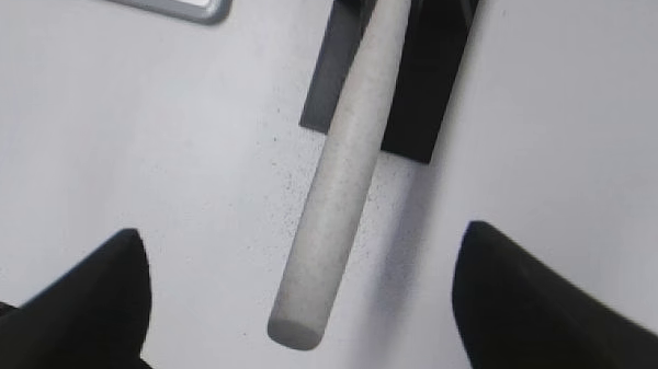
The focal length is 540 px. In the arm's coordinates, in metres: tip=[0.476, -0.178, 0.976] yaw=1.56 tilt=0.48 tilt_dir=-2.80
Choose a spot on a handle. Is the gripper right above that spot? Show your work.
Handle: pixel (345, 165)
Spot straight below the gripper: (328, 239)
Gap right in the picture ≈ 0.005 m
Gap up in the picture ≈ 0.023 m
Picture right, in the arm's axes = (cos(yaw), sin(yaw)) = (cos(1.56), sin(1.56)) = (0.011, 1.000)
Picture up, in the arm's axes = (-sin(yaw), cos(yaw)) = (-1.000, 0.011)
Move = gap right · picture right + gap up · picture up = 0.005 · (0.011, 1.000) + 0.023 · (-1.000, 0.011) = (-0.023, 0.005) m
Target = tip + move = (0.476, -0.178) + (-0.023, 0.005) = (0.453, -0.173) m
Distance to move = √((-0.023)² + 0.005²) = 0.024 m
Lined up (within 0.02 m)? 0.024 ≥ 0.02, so no
